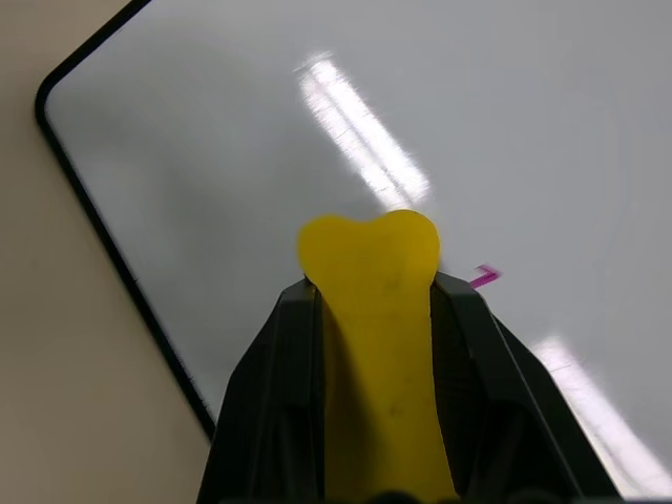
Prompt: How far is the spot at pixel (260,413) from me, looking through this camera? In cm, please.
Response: 6.1 cm from the camera.

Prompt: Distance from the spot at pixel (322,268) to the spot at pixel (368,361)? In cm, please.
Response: Roughly 2.2 cm in a straight line.

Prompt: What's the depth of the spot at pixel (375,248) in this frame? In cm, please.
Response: 9.1 cm, roughly.

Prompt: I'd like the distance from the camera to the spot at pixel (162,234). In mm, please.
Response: Roughly 132 mm from the viewpoint.

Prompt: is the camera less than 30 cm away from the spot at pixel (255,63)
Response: yes

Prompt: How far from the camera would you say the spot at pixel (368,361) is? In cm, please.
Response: Around 8.7 cm.

